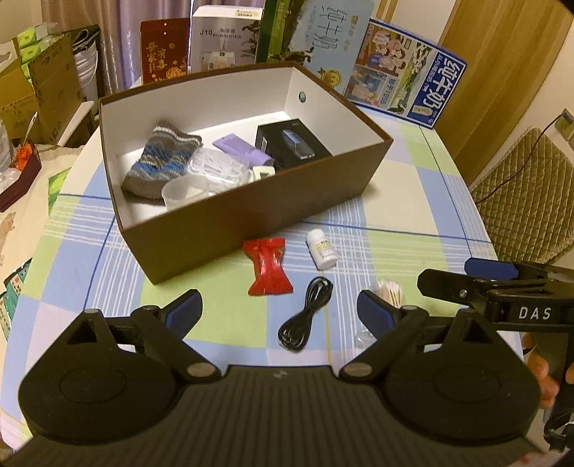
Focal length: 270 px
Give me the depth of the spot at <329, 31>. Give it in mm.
The depth is 409 mm.
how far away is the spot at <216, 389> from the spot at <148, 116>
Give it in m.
roughly 0.414 m
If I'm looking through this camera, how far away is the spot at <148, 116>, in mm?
I'd estimate 354 mm.
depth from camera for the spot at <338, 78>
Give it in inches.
19.9 in, roughly.
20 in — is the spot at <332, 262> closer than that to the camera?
yes
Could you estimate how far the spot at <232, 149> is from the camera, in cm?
40.4 cm or so.
